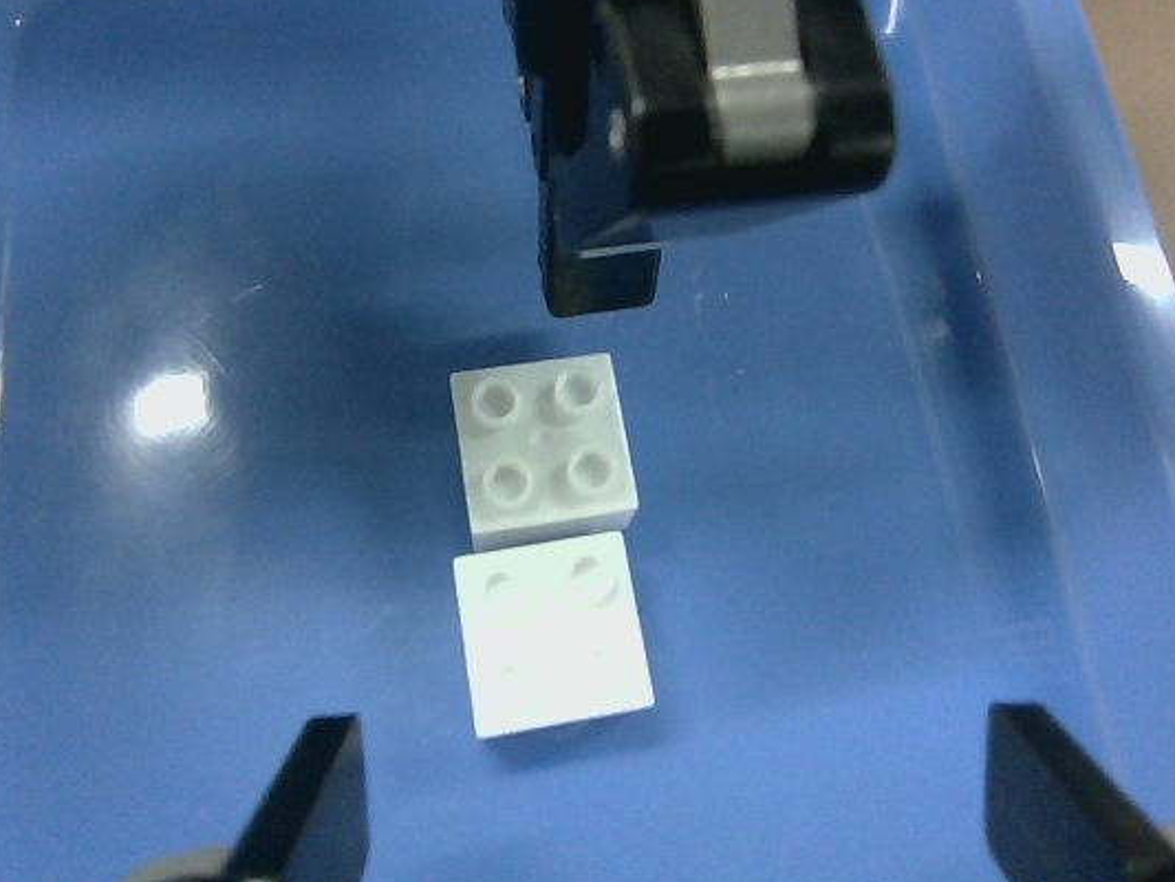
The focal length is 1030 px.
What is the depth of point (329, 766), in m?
0.13
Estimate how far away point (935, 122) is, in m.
0.25
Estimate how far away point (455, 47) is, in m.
0.25
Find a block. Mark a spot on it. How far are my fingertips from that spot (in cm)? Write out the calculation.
Where the fingertips would meet: at (668, 733), depth ~ 16.0 cm
Block: at (552, 633), depth ~ 18.5 cm
Ahead = object depth - fingertip depth = 18.5 - 16.0 = 2.5 cm
Right of the fingertips ~ -1.9 cm
Down from the fingertips ~ -0.9 cm
Distance = sqrt(ahead**2 + right**2 + down**2) = sqrt(2.5**2 + (-1.9)**2 + (-0.9)**2) = 3.3 cm
